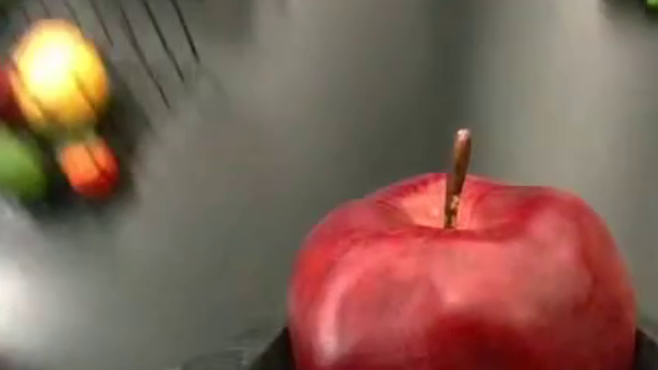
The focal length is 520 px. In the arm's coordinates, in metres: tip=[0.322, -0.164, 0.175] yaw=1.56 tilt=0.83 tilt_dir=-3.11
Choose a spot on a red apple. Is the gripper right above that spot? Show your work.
Red apple: pixel (461, 341)
Spot straight below the gripper: (454, 325)
Error right in the picture ≈ 0.000 m
Error up in the picture ≈ -0.013 m
Picture right, in the arm's axes = (cos(yaw), sin(yaw)) = (cos(1.56), sin(1.56)) = (0.011, 1.000)
Picture up, in the arm's axes = (-sin(yaw), cos(yaw)) = (-1.000, 0.011)
Move = error right × picture right + error up × picture up = 0.000 × (0.011, 1.000) + (-0.013) × (-1.000, 0.011) = (0.013, 0.000) m
Goal = tip + move = (0.322, -0.164) + (0.013, 0.000) = (0.335, -0.164) m
Length of the move = √(0.013² + 0.000²) = 0.013 m
Lined up (within 0.02 m)? 0.013 < 0.02, so yes
